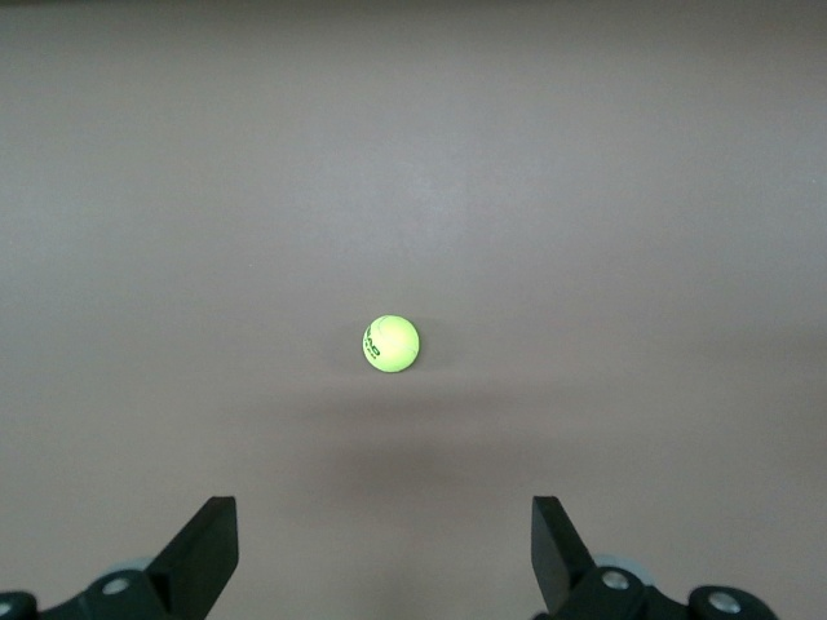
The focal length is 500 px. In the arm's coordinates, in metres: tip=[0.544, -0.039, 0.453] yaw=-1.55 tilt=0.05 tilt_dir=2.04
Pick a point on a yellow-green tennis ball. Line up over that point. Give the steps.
Yellow-green tennis ball: pixel (392, 339)
Where the gripper would land: (425, 325)
Error right in the picture ≈ -0.036 m
Error up in the picture ≈ -0.008 m
Picture right, in the arm's axes = (cos(yaw), sin(yaw)) = (cos(-1.55), sin(-1.55)) = (0.021, -1.000)
Picture up, in the arm's axes = (-sin(yaw), cos(yaw)) = (1.000, 0.021)
Move = error right × picture right + error up × picture up = -0.036 × (0.021, -1.000) + (-0.008) × (1.000, 0.021) = (-0.009, 0.036) m
Target = tip + move = (0.544, -0.039) + (-0.009, 0.036) = (0.535, -0.003) m
Distance to move = √((-0.009)² + 0.036²) = 0.037 m
Lined up to begin with (within 0.02 m)? 0.037 ≥ 0.02, so no
